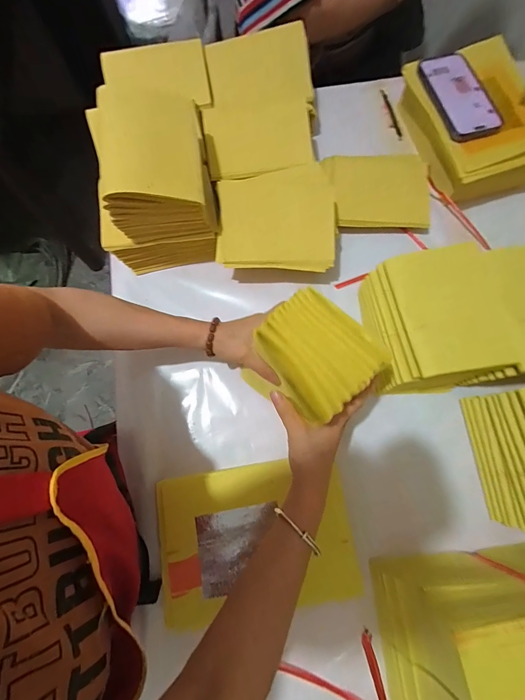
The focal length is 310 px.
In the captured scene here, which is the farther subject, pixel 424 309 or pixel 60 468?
pixel 424 309

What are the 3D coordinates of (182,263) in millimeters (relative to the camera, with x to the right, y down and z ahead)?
(-131, -143, 517)

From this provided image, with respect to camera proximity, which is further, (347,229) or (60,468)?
(347,229)

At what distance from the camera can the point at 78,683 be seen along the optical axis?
17.8 cm

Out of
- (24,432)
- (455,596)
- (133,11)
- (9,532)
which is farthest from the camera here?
(133,11)

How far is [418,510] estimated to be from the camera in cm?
41.5

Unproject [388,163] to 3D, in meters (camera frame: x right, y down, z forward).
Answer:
(0.211, -0.313, 0.525)

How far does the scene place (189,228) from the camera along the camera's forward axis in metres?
0.440

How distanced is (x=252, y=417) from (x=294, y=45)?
0.593 meters

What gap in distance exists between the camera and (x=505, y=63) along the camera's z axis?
19.83 inches

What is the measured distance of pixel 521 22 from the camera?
2.802 feet

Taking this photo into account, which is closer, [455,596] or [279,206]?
[455,596]

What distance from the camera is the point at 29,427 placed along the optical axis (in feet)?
0.721

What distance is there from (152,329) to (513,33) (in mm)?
1288

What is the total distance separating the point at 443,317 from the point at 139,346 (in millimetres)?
371

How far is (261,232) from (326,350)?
23.7 centimetres

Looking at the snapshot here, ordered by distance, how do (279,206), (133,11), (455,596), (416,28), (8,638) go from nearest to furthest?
(8,638) < (455,596) < (279,206) < (416,28) < (133,11)

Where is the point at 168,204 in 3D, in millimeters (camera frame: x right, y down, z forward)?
(-115, -179, 385)

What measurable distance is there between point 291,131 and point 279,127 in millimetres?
21

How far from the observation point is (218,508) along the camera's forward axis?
15.66 inches

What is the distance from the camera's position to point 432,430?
0.448 m

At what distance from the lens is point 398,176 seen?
515 millimetres

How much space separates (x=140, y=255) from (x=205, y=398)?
24.2 cm
